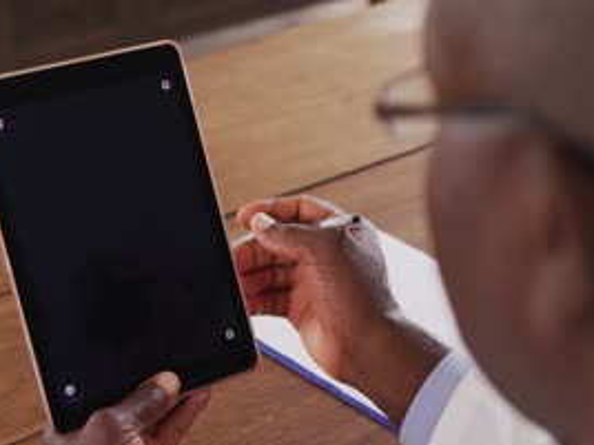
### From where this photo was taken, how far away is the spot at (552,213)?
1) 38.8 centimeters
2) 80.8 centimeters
2)

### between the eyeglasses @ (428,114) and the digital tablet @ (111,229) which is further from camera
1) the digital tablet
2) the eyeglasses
1)

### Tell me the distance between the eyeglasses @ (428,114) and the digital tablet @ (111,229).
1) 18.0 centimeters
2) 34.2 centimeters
2)

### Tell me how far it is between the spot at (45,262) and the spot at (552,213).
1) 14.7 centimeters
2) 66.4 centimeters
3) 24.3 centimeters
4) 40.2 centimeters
4)

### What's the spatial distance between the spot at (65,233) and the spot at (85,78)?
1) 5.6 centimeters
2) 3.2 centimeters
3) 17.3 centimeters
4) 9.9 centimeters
4)

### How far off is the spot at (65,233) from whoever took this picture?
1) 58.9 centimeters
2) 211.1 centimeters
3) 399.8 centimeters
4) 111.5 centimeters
4)

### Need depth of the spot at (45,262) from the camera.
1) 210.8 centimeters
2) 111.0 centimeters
2)

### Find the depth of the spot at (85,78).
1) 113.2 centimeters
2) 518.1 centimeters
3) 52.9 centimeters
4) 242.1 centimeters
1)

